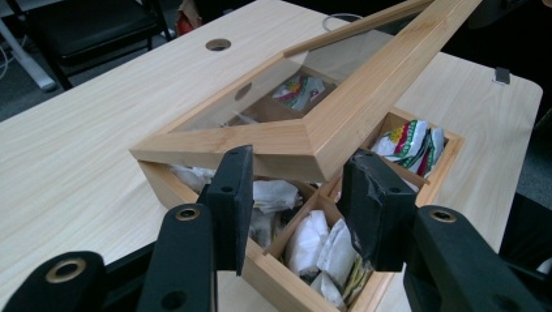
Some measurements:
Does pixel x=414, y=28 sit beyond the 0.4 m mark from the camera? no
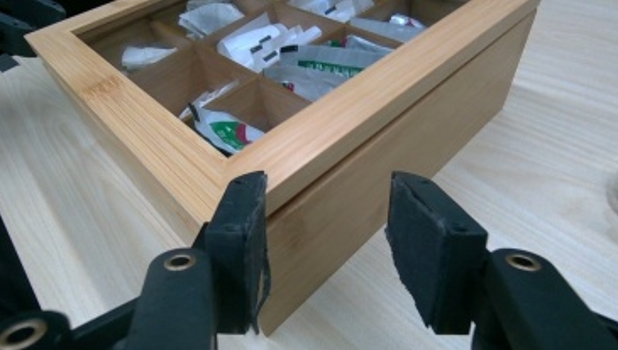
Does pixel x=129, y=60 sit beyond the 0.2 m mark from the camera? yes
